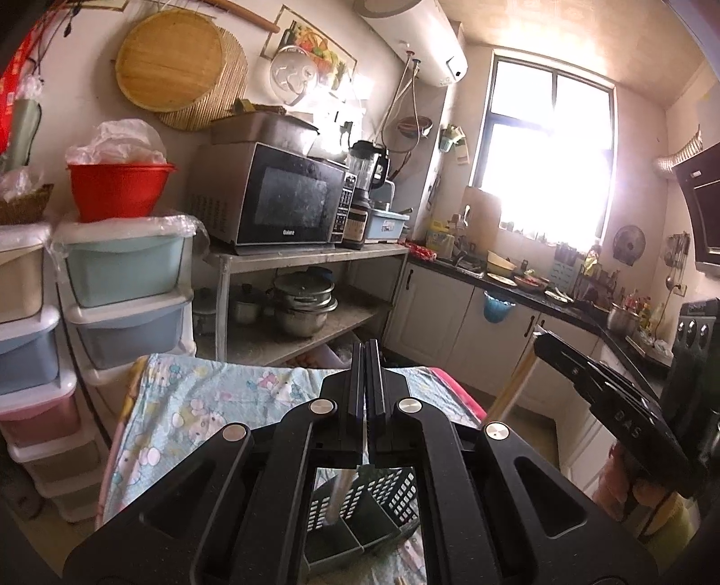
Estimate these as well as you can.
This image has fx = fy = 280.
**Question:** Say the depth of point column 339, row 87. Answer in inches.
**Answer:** 44.8 in

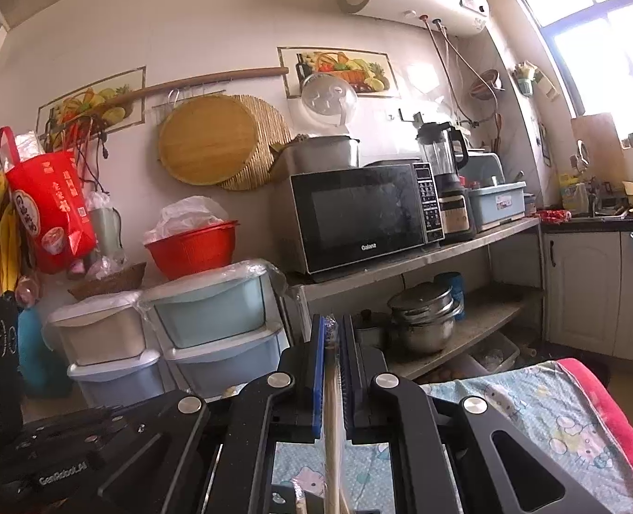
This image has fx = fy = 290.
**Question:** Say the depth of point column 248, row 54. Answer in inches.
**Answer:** 38.9 in

